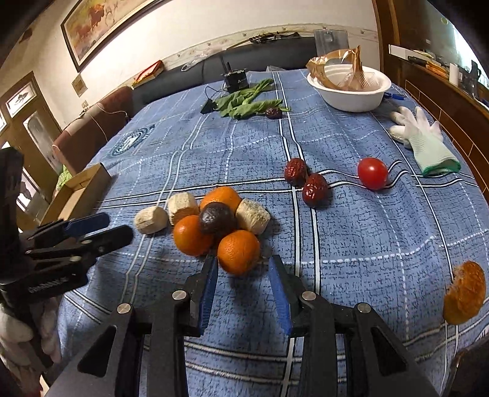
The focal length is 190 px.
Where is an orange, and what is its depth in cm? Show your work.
Pixel: (238, 251)
Edges: (228, 234), (249, 269)
Apparent size = √((249 - 228)² + (269 - 234)²) = 41 px
Physical size ≈ 2.7 cm
Distance from the camera = focal length × physical size / apparent size = 190 × 2.7 / 41 = 12.5 cm
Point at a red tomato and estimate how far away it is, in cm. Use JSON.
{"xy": [372, 171], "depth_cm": 13.4}
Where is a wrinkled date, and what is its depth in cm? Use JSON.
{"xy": [314, 192], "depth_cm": 14.4}
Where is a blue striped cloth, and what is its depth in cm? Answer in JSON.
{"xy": [387, 248], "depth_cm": 11.0}
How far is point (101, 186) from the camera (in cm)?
27.6
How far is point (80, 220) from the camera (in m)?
0.148
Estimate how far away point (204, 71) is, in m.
1.037
